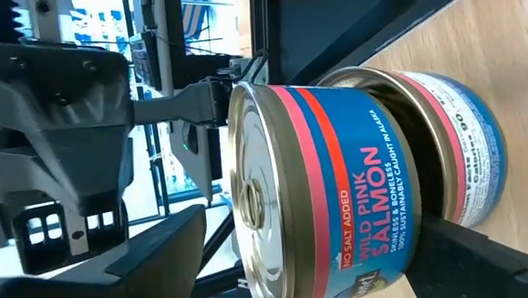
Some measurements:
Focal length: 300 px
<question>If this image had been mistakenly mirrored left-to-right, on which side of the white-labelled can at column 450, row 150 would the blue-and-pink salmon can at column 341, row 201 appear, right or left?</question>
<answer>right</answer>
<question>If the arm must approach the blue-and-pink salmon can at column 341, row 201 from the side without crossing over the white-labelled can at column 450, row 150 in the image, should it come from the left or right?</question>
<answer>left</answer>
